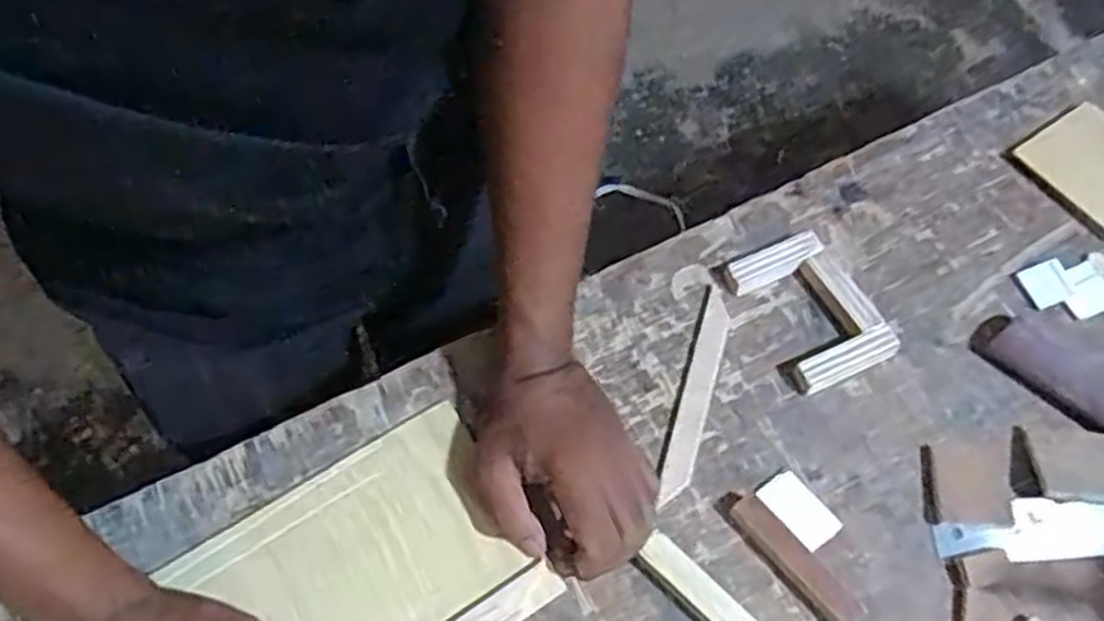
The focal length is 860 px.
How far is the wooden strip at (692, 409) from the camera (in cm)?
56.2
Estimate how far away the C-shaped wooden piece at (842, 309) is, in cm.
57.4
